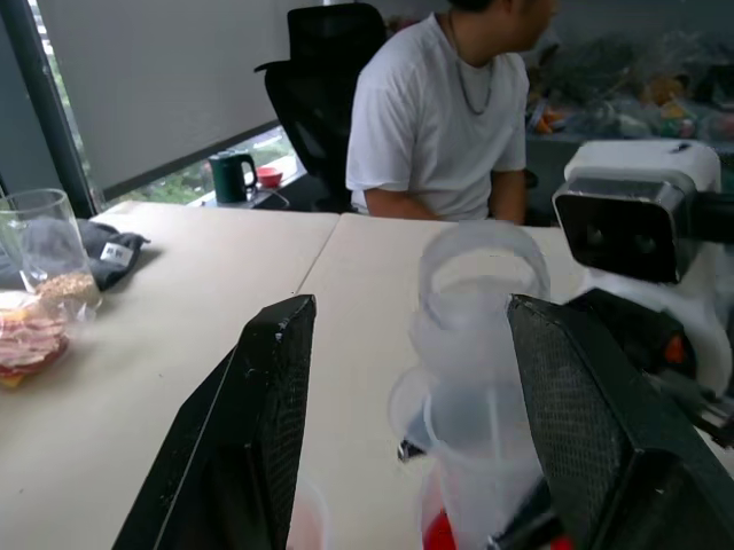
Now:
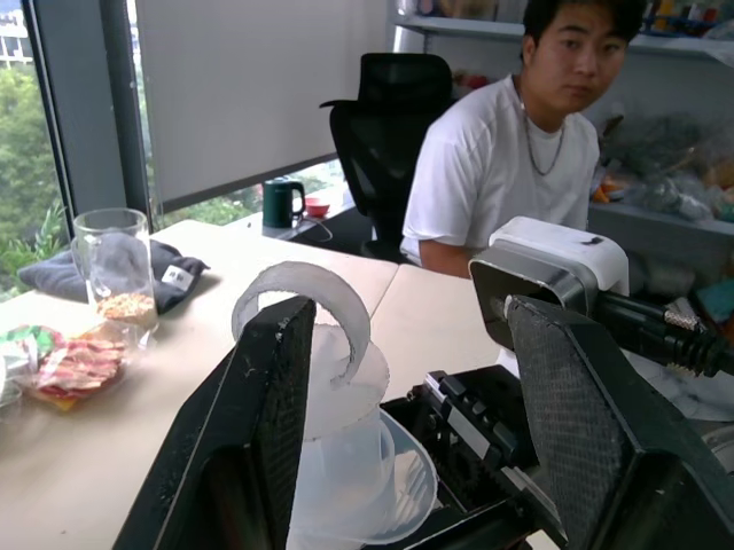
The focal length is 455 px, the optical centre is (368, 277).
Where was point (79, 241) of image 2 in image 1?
[4, 228]
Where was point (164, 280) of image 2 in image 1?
[102, 257]
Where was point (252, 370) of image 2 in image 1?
on the gripper
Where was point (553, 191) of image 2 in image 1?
[489, 128]
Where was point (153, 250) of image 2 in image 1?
[87, 230]
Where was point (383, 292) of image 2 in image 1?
[325, 242]
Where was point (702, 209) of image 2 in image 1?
[640, 127]
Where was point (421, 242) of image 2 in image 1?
[366, 192]
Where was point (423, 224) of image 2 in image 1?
[364, 173]
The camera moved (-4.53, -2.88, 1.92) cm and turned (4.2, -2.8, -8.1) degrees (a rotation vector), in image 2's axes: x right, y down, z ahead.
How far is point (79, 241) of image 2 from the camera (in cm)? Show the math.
Match in image 1: (4, 228)
Lens distortion: too large to triangulate
Estimated depth ≈ 40.6 cm
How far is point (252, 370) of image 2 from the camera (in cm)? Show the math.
Match in image 1: it moves with the camera, so can't triangulate
Estimated depth ≈ 6.9 cm
